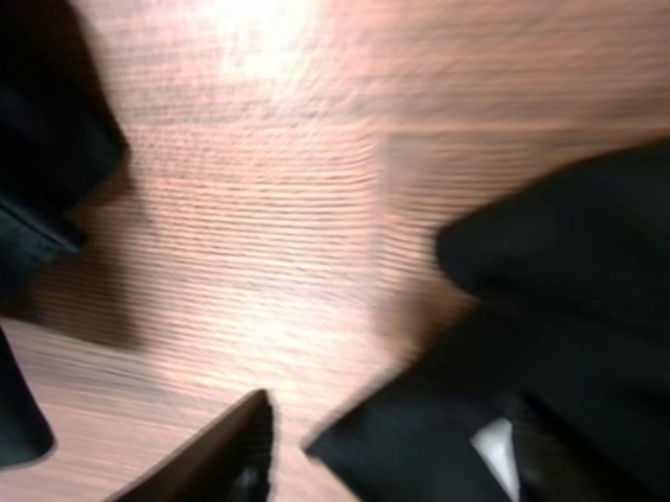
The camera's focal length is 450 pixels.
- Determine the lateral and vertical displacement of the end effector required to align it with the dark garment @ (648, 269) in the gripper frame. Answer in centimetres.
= right by 5.9, then up by 2.3
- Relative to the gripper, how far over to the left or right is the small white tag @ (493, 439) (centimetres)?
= right by 3.1
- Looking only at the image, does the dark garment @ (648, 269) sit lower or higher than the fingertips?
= higher
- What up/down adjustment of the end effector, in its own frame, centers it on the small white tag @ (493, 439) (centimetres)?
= down by 4.0
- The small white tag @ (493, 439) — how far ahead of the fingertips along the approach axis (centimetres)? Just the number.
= 2.8
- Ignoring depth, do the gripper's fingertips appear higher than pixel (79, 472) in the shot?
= yes
